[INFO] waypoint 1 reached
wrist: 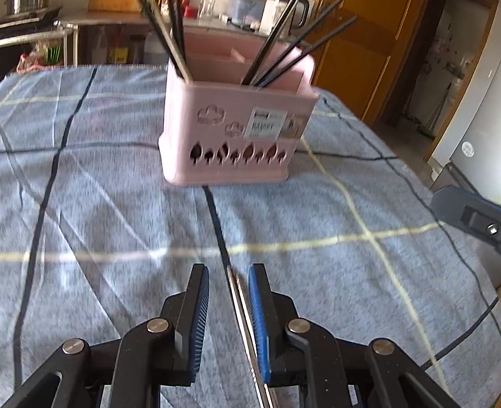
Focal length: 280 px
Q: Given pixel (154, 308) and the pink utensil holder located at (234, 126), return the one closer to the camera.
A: pixel (154, 308)
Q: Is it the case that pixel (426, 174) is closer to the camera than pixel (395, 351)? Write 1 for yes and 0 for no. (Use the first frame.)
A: 0
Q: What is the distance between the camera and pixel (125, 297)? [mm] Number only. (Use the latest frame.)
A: 176
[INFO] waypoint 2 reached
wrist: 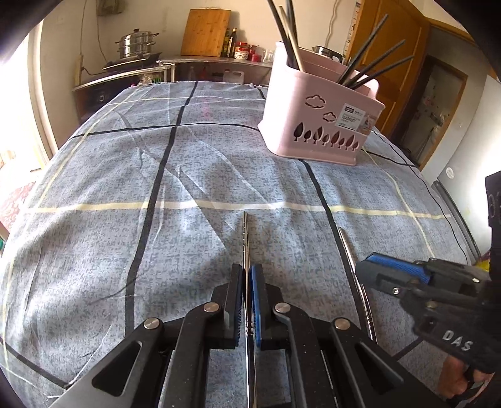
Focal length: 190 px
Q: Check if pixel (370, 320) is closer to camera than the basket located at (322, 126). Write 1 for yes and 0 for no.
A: 1
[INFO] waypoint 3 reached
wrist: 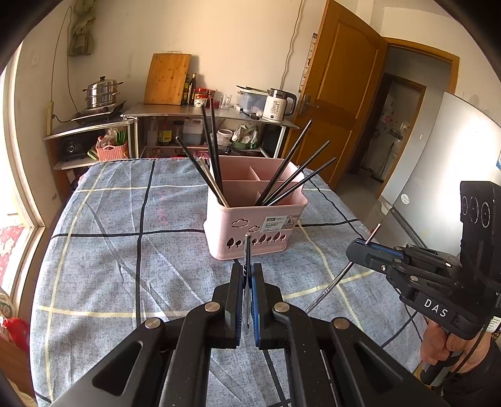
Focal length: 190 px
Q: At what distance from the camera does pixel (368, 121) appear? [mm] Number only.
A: 2420
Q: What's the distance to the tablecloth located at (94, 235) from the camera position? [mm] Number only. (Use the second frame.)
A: 119
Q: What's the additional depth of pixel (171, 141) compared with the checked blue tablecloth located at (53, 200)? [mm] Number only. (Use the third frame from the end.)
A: 55
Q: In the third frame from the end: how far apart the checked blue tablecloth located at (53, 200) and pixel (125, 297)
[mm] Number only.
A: 123
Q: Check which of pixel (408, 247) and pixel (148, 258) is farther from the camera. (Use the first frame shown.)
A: pixel (408, 247)
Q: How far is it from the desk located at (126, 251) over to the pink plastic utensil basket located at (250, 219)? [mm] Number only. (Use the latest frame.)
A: 216
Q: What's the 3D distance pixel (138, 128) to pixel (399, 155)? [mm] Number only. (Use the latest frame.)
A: 3076
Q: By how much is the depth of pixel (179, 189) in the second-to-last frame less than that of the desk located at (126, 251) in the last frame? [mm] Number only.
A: 111
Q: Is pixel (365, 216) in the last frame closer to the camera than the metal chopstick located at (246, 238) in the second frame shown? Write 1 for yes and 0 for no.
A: 0
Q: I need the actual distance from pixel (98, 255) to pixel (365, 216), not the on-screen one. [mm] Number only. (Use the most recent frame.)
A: 2400
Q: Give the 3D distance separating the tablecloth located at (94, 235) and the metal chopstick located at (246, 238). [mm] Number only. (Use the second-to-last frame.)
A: 126
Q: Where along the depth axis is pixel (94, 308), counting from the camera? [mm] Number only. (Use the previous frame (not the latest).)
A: 86
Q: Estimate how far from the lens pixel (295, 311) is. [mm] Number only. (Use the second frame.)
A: 76
